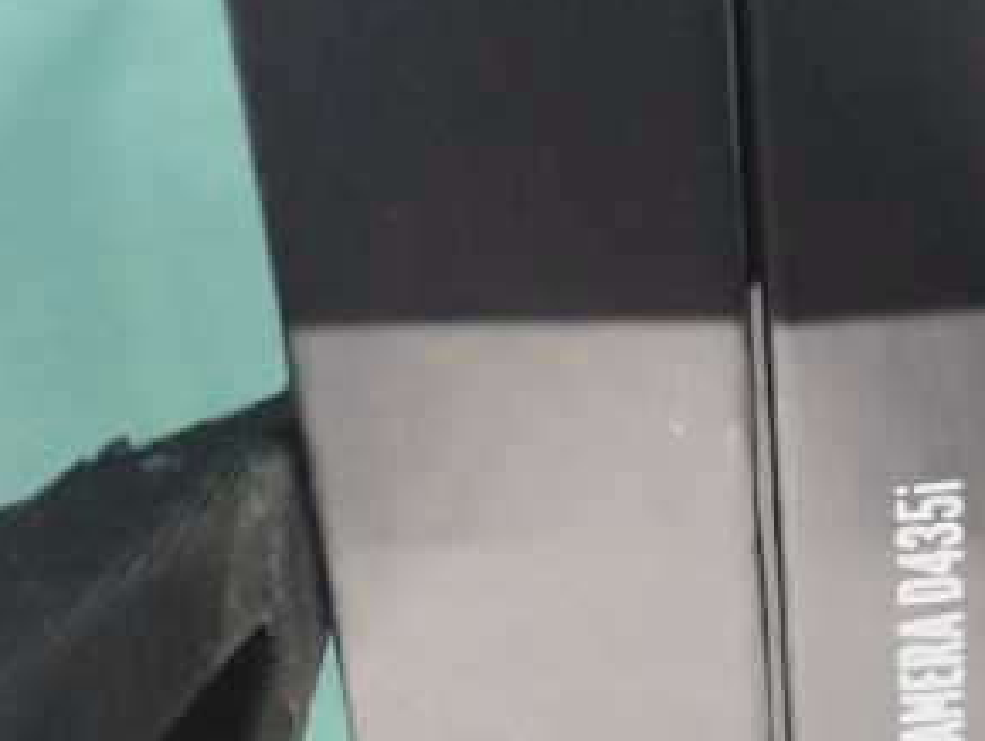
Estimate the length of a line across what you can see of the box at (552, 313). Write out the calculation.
True size ≈ 3.0 cm
Opposite edges: (285, 326), (747, 304)
Size in pixels = √((747 − 285)² + (326 − 304)²) = 463 px
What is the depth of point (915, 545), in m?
0.147
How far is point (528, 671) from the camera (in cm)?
15.1
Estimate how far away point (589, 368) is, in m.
0.140
